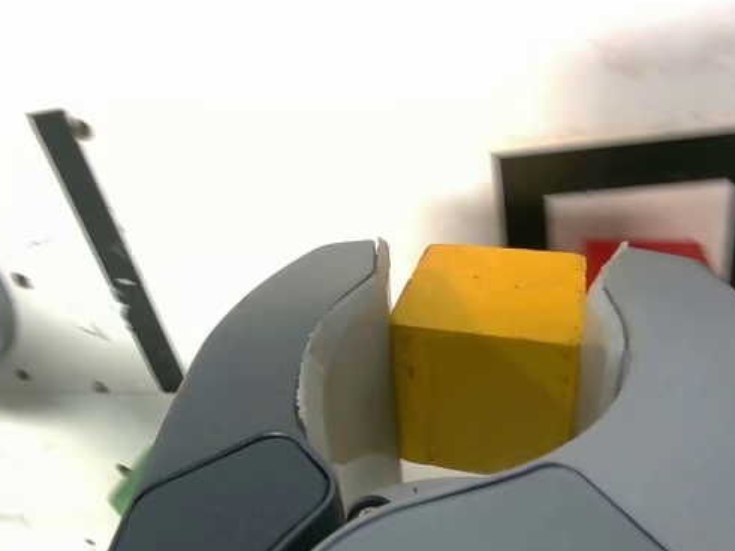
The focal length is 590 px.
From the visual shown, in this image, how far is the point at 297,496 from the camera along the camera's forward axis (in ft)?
0.219

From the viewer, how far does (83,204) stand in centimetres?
27.0

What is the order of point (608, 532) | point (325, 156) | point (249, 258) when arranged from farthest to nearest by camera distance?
point (249, 258) > point (325, 156) > point (608, 532)

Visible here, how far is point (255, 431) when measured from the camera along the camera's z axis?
0.248ft

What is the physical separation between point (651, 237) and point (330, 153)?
124mm

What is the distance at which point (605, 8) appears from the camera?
181 mm

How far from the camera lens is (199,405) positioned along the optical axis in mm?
82

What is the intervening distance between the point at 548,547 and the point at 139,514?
4.6 centimetres

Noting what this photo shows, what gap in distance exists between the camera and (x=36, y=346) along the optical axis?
0.327 metres

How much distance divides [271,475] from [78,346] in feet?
0.943

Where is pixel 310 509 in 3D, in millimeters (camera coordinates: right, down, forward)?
(-6, 27, 65)

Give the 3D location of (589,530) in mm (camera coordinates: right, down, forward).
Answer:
(22, 25, 55)

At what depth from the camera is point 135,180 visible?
257 mm

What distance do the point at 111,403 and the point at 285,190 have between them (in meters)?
0.182

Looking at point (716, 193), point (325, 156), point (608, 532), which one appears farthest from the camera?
point (325, 156)

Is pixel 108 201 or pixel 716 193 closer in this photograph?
pixel 716 193

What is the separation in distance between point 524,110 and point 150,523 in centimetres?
17.8

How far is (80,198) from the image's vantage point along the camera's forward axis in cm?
27.0

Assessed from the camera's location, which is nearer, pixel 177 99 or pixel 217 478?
pixel 217 478

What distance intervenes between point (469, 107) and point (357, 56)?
0.043 meters

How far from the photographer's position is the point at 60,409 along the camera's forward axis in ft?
1.149

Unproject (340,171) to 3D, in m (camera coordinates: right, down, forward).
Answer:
(-0.010, -0.040, 0.230)

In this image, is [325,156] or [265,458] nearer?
[265,458]
